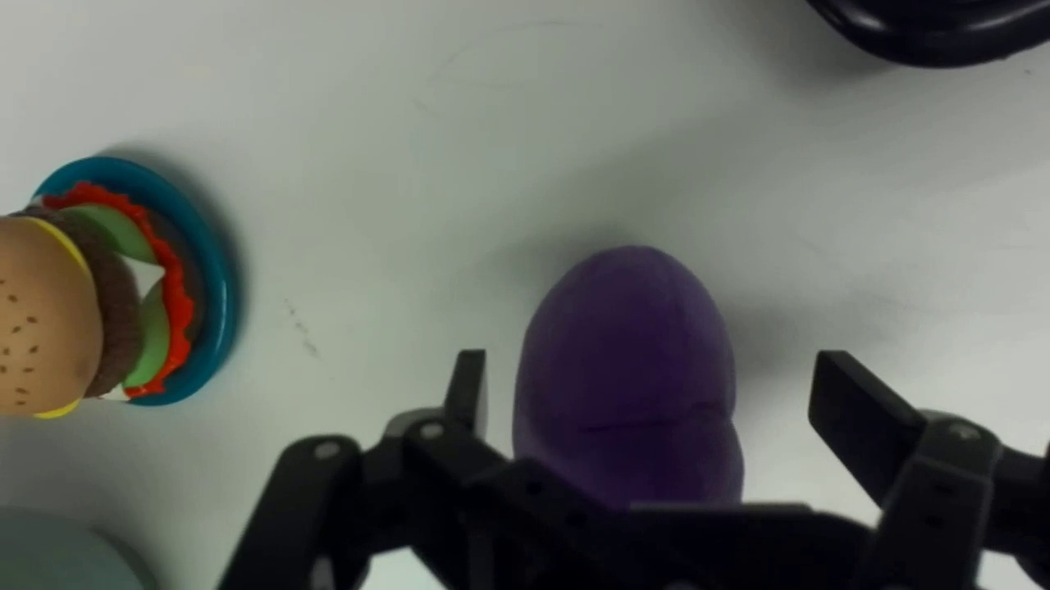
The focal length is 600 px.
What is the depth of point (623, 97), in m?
0.188
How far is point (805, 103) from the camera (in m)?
0.176
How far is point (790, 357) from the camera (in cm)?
18.8
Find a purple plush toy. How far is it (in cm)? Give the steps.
Position in the image: (625, 398)
Edge pixels: (517, 381), (733, 373)
Size in the image = √((733 − 517)² + (381 − 373)²) = 216 px
True size ≈ 5.5 cm
Distance = focal length × true size / size in the image = 600 × 5.5 / 216 = 15.3 cm
